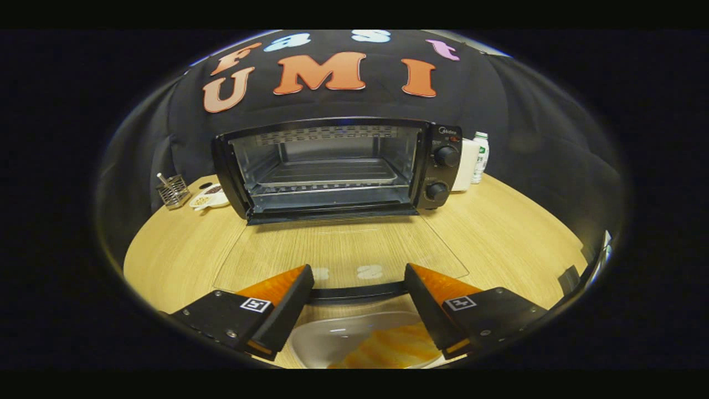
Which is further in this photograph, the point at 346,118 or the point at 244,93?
the point at 244,93

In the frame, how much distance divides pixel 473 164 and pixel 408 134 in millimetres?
240

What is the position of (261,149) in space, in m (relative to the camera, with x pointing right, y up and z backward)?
(-0.195, 0.131, -0.310)

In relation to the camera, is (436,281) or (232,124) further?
(232,124)

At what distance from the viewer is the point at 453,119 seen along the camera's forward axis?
73.0cm

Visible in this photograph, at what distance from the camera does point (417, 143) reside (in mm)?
243

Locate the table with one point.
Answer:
[515,221]

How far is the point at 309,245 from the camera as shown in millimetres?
265

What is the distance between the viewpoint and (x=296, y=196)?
29.8 centimetres

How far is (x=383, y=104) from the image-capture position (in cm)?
69.0

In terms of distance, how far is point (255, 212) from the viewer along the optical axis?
281 millimetres

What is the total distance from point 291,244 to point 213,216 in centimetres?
25.1

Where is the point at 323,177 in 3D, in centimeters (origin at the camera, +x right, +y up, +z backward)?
(-6.4, 6.3, -32.5)

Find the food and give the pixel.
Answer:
[396, 349]

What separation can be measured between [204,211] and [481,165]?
0.80m

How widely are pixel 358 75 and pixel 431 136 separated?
26.31 inches

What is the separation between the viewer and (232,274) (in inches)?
7.63

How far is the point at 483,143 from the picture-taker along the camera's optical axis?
1.325 ft

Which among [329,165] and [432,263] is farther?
[329,165]

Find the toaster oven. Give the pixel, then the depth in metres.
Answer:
(332, 168), 0.376 metres
